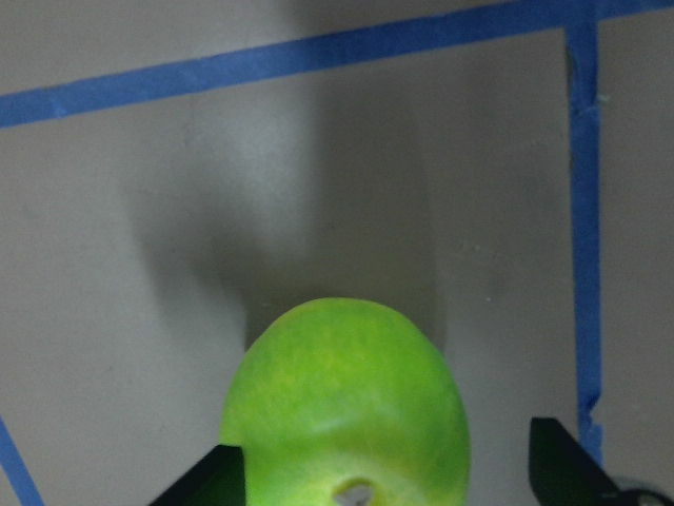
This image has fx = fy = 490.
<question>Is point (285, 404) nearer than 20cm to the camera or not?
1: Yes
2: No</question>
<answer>1</answer>
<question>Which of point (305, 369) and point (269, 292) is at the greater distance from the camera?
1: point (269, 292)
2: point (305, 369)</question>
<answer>1</answer>
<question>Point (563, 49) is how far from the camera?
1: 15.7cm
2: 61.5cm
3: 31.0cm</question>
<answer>1</answer>
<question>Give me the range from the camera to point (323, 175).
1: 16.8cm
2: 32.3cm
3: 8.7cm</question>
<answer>1</answer>
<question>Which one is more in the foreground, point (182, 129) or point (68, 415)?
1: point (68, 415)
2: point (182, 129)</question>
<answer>2</answer>
